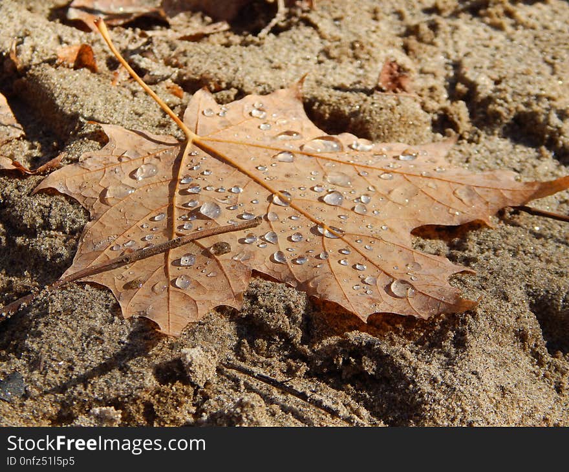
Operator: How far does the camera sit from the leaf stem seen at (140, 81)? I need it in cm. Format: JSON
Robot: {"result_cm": 24.7}
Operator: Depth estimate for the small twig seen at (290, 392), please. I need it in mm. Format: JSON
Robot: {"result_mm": 195}
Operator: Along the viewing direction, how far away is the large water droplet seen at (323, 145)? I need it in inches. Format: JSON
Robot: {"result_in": 9.1}
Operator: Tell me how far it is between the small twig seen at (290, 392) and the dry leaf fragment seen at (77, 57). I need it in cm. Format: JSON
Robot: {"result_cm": 12.4}
